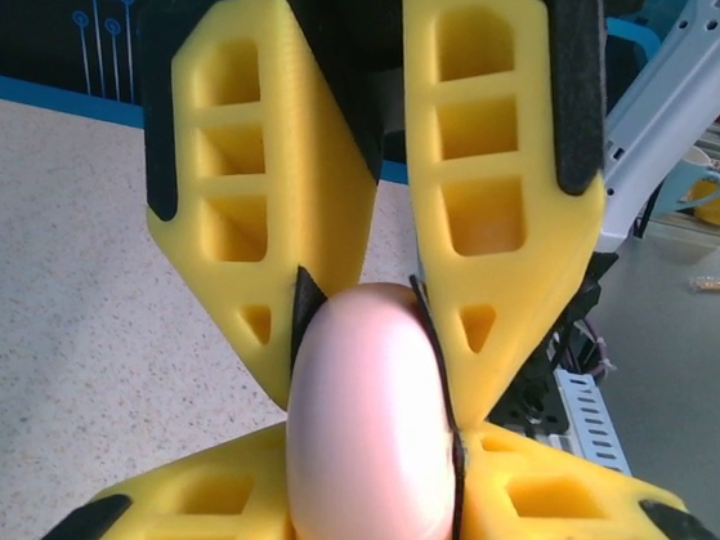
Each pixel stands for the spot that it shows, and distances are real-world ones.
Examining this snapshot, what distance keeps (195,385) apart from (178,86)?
344 mm

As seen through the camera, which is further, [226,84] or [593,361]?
[593,361]

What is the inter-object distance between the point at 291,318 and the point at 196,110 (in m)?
0.034

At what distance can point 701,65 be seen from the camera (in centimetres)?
30.2

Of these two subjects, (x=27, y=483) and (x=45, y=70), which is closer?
(x=27, y=483)

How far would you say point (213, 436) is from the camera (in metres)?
0.360

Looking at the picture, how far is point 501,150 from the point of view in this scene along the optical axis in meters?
0.070

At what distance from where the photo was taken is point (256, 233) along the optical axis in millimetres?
80

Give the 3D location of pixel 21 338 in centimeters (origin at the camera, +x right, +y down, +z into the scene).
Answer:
(-25.4, 5.1, 38.2)

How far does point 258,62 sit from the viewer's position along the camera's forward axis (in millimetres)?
73

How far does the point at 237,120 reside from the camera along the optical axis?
73 mm

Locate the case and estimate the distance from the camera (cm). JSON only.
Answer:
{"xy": [370, 391], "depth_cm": 5.8}

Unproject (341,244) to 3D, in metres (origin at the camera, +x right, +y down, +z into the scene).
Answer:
(-0.003, -0.004, 0.087)

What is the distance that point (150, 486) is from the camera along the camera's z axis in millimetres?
65

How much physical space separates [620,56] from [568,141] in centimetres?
67.6

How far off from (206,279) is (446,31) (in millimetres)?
49

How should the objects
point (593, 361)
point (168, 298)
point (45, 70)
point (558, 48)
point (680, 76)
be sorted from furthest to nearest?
point (45, 70) → point (593, 361) → point (168, 298) → point (680, 76) → point (558, 48)

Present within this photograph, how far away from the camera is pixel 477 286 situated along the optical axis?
0.066 metres
